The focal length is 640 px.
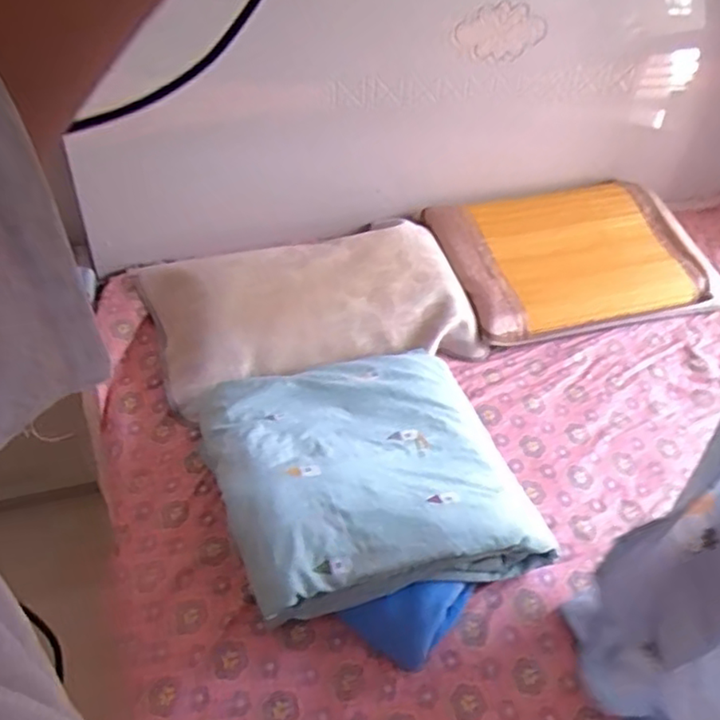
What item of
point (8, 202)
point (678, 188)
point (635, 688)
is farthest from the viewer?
point (678, 188)

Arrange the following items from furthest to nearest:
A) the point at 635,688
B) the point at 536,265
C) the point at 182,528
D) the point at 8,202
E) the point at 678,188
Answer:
the point at 678,188
the point at 536,265
the point at 182,528
the point at 635,688
the point at 8,202

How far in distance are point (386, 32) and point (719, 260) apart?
0.99 metres

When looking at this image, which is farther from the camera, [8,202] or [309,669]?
[309,669]

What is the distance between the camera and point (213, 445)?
1.04 meters

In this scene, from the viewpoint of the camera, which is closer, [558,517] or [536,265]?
[558,517]

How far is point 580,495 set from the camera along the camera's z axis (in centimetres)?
114.9

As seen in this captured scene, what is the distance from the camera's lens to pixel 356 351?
127.3 centimetres

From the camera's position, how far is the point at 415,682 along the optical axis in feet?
2.98

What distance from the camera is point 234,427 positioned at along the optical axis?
1056 millimetres

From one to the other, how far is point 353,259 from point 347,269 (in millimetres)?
34

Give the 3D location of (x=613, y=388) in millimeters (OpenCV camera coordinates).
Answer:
(522, 59, 1324)

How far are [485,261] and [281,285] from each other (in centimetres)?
45.8

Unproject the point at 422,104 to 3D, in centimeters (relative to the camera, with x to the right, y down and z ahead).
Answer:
(13.2, -54.6, 137.3)

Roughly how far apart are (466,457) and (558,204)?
73.8 cm

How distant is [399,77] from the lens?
129.4 cm

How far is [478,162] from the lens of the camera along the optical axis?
5.141 ft

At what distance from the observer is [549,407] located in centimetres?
127.9

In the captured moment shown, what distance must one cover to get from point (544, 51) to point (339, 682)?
1292 millimetres

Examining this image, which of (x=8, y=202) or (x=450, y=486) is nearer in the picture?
(x=8, y=202)

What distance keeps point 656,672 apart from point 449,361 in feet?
2.15

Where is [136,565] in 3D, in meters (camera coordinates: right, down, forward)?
(-0.355, 0.327, 1.006)

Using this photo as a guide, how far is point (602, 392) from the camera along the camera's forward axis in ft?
4.30
